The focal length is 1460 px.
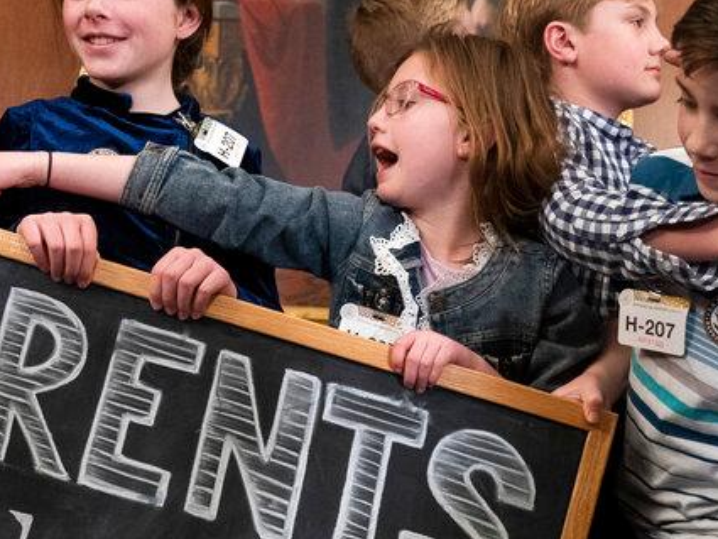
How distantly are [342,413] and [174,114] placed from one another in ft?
2.27

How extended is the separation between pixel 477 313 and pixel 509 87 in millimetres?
343

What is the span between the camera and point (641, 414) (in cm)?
186

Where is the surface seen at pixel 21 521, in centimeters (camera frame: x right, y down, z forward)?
(-42, 31, 179)

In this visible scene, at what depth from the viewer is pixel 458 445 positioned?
1865mm

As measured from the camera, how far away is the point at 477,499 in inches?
73.2

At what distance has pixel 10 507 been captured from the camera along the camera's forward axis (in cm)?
179

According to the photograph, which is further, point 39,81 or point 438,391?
point 39,81

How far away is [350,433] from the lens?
73.3 inches

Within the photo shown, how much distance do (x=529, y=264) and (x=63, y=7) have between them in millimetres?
909

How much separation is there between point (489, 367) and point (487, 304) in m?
0.11

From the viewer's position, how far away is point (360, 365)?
1874 mm

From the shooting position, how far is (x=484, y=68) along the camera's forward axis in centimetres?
213

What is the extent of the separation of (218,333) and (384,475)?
277 mm

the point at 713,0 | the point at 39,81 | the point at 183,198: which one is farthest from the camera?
the point at 39,81

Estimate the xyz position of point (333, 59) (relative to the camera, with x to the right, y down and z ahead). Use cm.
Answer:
(-8, -67, 466)

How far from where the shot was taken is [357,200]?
7.11 ft

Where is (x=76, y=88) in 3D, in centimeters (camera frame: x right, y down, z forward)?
(-45, -29, 234)

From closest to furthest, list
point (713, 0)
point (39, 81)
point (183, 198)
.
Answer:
1. point (713, 0)
2. point (183, 198)
3. point (39, 81)

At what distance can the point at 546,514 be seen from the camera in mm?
1866

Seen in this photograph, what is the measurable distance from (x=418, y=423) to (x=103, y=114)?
0.75 m

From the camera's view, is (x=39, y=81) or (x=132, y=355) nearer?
(x=132, y=355)

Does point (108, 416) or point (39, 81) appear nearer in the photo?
point (108, 416)
